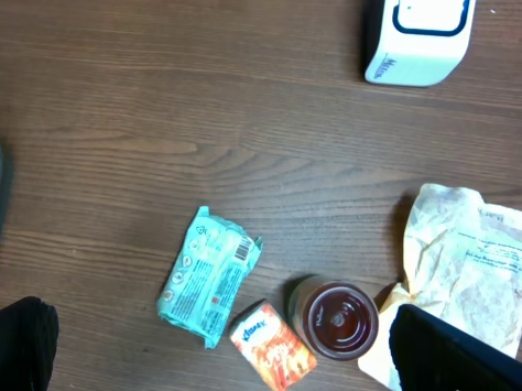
To reach the dark red lid, the teal packet would have to move horizontally in the image, toward the right.
Relative to the teal packet, the crumpled beige pouch is on the right in the image.
In this photo, the way the orange tissue pack must go, left or right, to reach the crumpled beige pouch is right.
the on-screen vertical direction for getting the crumpled beige pouch to the orange tissue pack is down
Vertical direction in the photo, the orange tissue pack to the teal packet: up.
